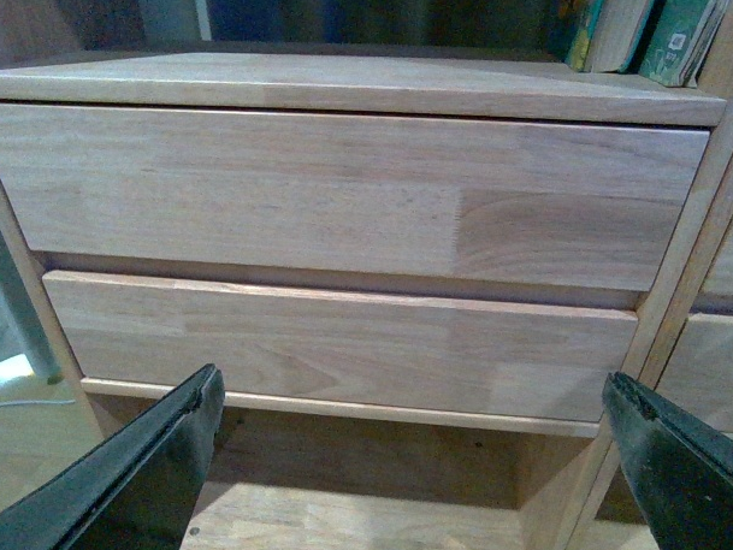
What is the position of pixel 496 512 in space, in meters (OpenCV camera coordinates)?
(0.210, 0.382, 0.761)

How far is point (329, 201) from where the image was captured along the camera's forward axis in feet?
1.249

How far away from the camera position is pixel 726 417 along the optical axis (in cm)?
45.9

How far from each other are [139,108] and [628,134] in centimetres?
35.4

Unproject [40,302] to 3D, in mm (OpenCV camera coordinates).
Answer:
(-325, 28, 475)

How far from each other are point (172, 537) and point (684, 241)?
405 mm

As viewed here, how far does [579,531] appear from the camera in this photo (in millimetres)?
579

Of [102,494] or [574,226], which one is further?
[574,226]

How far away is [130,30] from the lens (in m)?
0.588

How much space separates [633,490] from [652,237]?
33.3 centimetres

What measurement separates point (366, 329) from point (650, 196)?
253 millimetres

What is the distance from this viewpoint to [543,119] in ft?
1.109

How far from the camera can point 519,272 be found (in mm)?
396

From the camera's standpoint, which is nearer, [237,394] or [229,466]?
[237,394]

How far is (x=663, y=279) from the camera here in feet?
1.267

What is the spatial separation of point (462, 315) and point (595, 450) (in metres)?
0.229

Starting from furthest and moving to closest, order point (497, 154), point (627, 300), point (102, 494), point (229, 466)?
point (229, 466)
point (627, 300)
point (497, 154)
point (102, 494)

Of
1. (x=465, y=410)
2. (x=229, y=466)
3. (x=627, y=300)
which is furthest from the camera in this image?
(x=229, y=466)

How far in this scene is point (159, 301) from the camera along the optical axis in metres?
0.454

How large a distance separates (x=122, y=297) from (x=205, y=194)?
0.151 m

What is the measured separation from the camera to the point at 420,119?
13.40 inches

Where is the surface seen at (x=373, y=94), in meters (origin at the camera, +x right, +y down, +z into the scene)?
(0.005, -0.126, 0.337)

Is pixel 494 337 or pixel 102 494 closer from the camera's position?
pixel 102 494
